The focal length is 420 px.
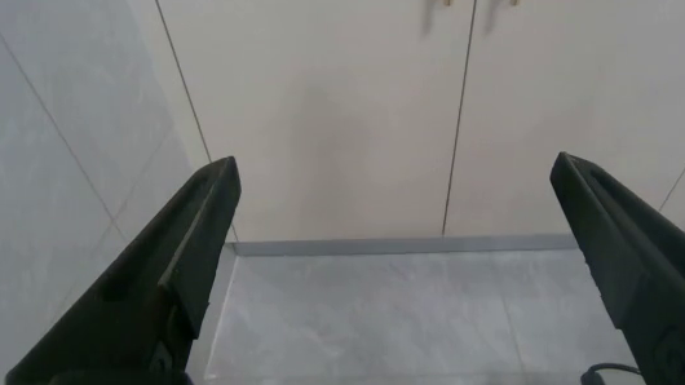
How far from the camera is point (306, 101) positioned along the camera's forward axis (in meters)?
0.526

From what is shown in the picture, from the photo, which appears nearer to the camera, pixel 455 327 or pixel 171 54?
pixel 171 54

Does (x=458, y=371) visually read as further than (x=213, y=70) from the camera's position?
Yes

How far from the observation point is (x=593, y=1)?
1.424ft

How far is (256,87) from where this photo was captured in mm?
517

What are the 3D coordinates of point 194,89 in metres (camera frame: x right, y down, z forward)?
(-0.179, -0.125, 0.522)

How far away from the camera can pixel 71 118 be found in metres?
0.392

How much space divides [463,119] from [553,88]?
11.5cm

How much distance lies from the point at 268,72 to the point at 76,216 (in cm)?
25.0

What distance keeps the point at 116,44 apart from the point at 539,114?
49.9cm

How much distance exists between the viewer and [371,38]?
47.1cm

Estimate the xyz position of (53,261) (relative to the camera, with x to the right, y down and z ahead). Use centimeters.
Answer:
(-24.9, 6.0, 37.6)

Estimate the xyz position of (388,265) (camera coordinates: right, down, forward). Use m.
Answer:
(0.090, 0.141, 0.811)

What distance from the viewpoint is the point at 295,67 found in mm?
499

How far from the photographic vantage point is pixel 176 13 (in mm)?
464

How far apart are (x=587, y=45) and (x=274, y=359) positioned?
2.137ft

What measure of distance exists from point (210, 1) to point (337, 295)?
1.713ft

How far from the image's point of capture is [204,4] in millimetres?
459

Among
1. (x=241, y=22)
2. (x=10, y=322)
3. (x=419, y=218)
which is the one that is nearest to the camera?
(x=10, y=322)

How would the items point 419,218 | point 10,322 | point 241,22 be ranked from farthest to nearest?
point 419,218, point 241,22, point 10,322

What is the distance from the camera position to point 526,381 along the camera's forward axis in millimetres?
661

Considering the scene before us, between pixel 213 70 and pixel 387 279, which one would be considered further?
pixel 387 279

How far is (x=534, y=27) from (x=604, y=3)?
0.249 ft
